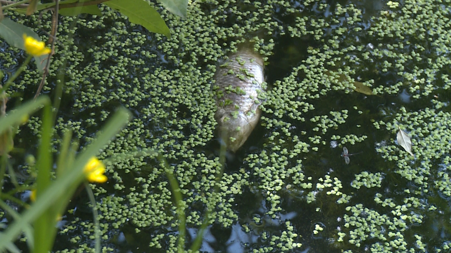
From the lens, the yellow flower at (34, 46) is about 39.7 centimetres away.
The segment joining the yellow flower at (34, 46) and the fallen leaf at (355, 83) has a length of 43.9 centimetres.
The camera is separated from the fallen leaf at (355, 83) by 73.5 centimetres.
Looking through the camera, the dry brown leaf at (404, 141) is about 68.9 centimetres away.
